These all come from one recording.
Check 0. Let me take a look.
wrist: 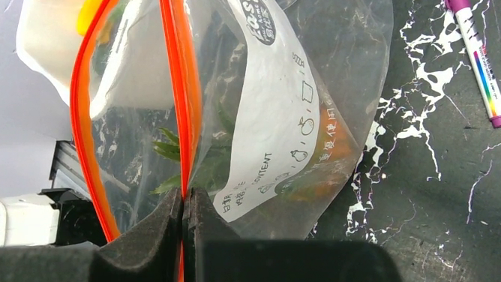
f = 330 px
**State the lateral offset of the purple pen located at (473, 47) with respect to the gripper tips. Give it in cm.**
22.7 cm to the right

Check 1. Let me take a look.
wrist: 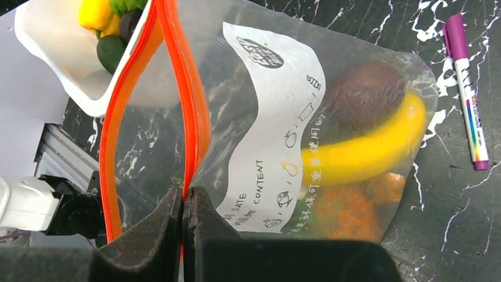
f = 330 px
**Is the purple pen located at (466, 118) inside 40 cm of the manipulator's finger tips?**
yes

